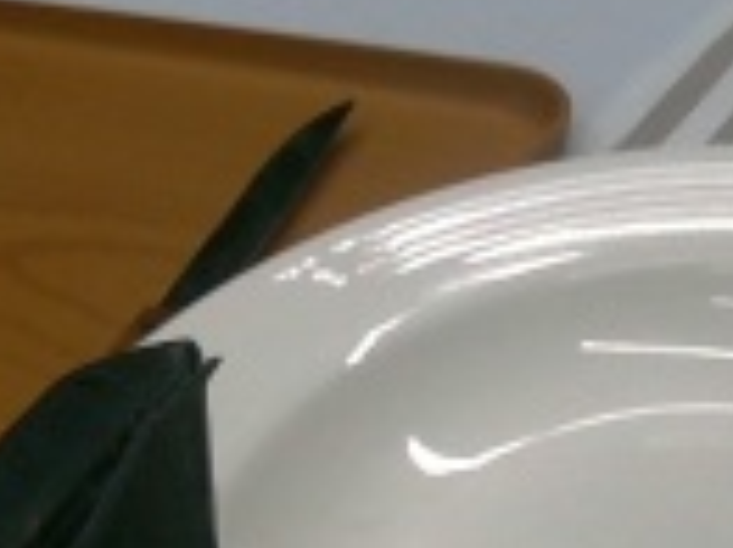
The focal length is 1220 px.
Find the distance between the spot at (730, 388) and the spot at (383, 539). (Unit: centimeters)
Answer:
7.0 cm
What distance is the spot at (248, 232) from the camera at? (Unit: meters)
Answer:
0.307 m
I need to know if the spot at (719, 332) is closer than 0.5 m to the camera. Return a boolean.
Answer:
true
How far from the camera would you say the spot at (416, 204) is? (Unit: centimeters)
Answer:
24.9 cm
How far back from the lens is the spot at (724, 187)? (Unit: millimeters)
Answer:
239 mm
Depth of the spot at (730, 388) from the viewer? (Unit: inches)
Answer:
8.6 in
